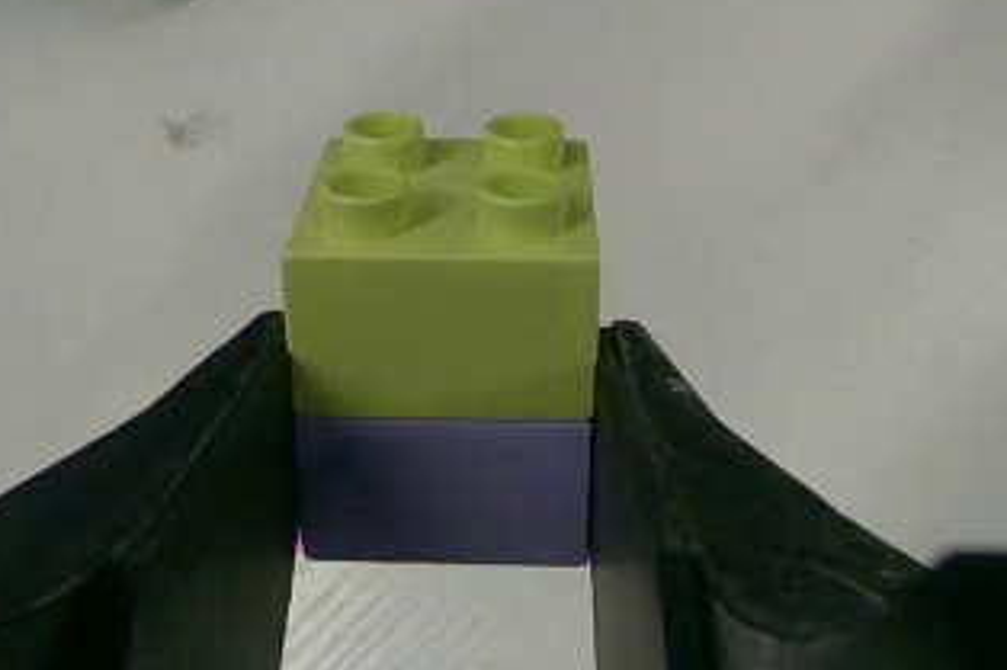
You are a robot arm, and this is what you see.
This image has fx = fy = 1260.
teleop here, will the glossy lime brick at 444,251 fit between the pads at 5 centimeters open? Yes or no? -> Yes
Let me know the depth of the purple brick at 466,492. Measure in centimeters. -> Maybe 13.3 centimeters.
How far does the glossy lime brick at 444,251 lie from the point of view of this shot, in centimeters? -> Close to 12.1 centimeters.
Distance from the glossy lime brick at 444,251 to the purple brick at 466,492, in centimeters? -> The distance is about 2.8 centimeters.
